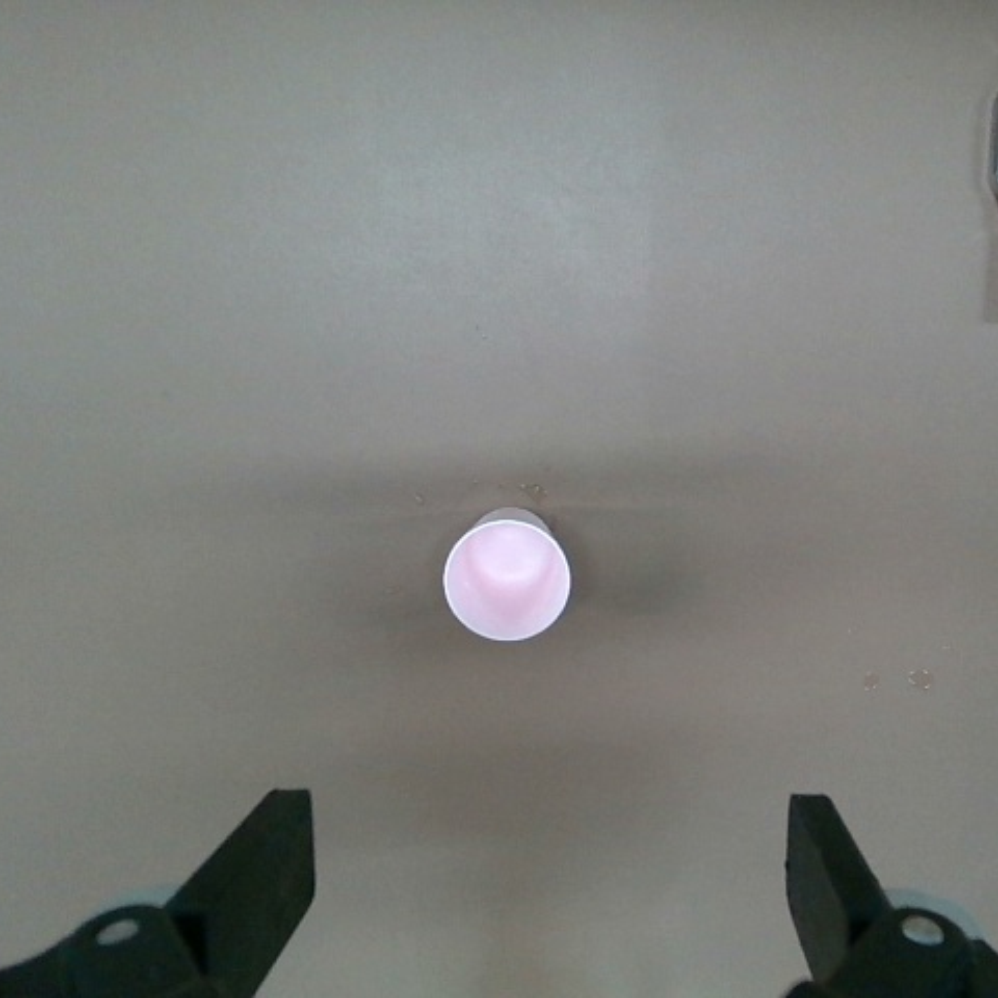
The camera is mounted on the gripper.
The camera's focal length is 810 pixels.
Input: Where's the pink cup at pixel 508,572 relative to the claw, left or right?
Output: Left
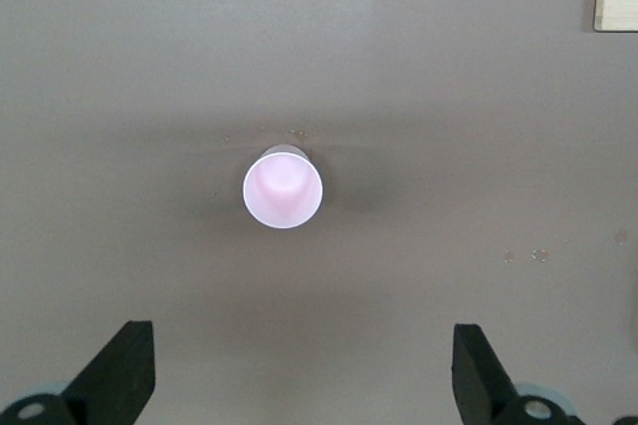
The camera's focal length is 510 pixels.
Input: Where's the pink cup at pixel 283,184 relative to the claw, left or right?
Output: Left
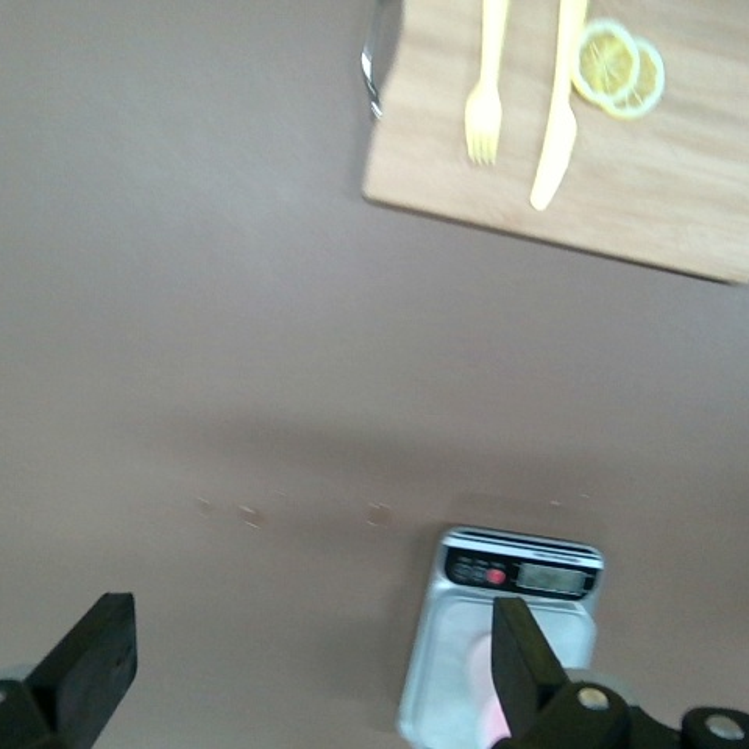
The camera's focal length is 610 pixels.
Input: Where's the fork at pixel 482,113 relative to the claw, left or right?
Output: Right
